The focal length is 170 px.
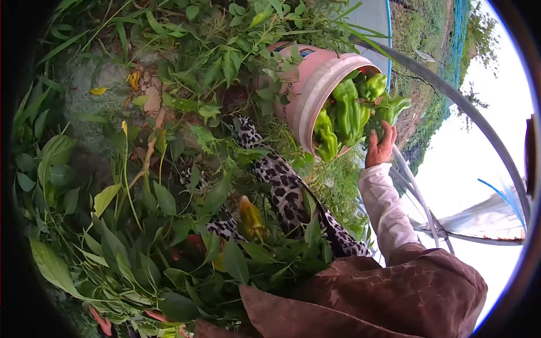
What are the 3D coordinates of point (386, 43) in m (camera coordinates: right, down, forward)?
(0.327, -0.338, 0.346)

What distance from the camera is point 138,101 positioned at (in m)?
0.371

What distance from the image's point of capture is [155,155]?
53.0 centimetres

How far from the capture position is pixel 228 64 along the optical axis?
331mm

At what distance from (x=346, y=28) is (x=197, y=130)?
0.462m

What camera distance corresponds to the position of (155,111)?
42.7 centimetres

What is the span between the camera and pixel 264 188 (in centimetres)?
49.5

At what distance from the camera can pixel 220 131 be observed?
2.067 ft

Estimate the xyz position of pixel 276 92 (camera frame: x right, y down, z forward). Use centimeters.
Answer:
(0.5, -17.0, 42.7)

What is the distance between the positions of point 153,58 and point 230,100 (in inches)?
11.97

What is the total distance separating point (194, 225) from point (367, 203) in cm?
37.2

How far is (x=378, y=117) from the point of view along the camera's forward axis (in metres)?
0.410

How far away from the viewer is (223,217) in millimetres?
506

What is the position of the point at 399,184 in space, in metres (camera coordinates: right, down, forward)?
(0.932, 0.198, 1.039)

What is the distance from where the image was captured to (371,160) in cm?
37.0
